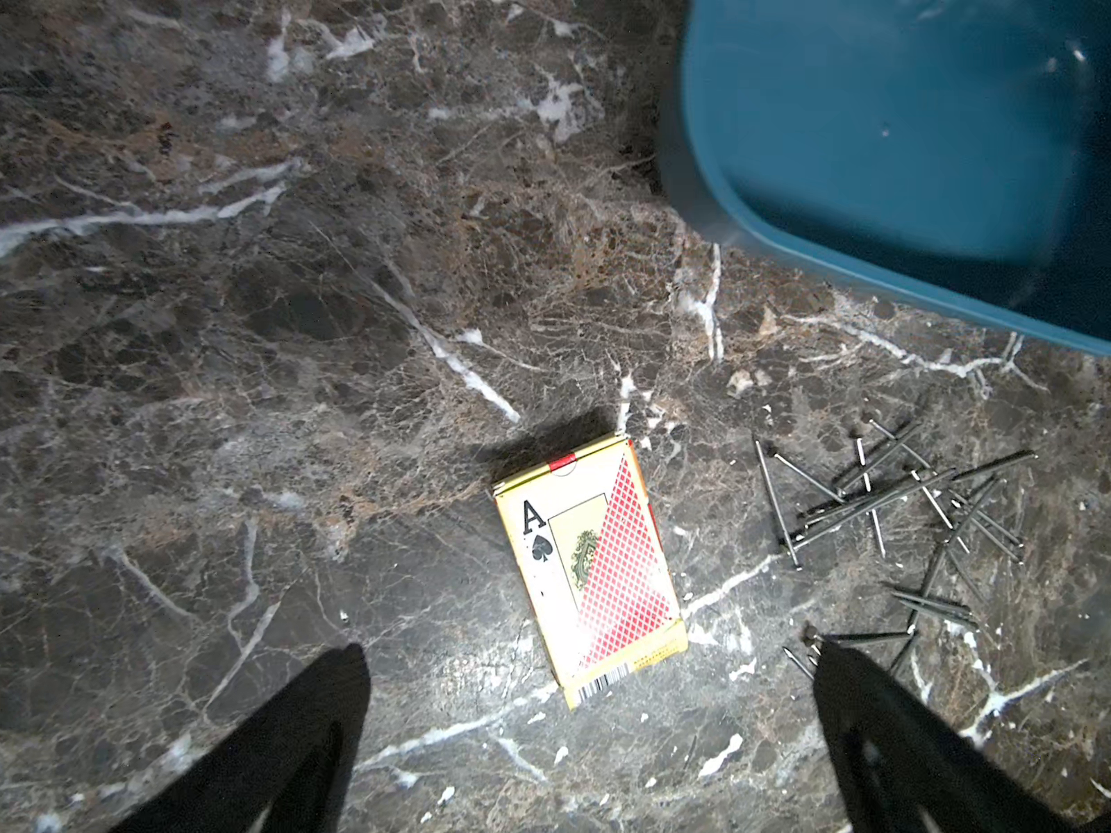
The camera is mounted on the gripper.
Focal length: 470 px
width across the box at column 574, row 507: 6.4 cm
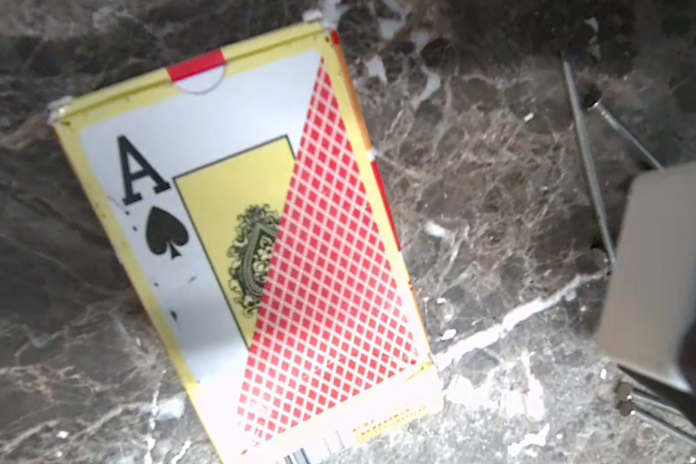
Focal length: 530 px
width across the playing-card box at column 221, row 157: 6.4 cm
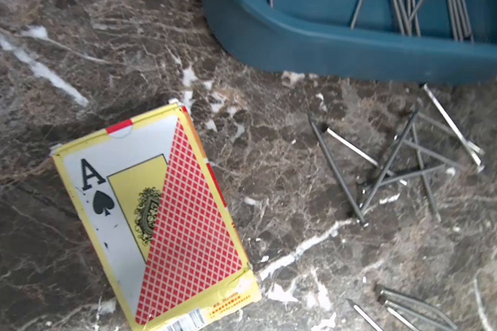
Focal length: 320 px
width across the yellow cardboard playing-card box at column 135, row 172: 6.5 cm
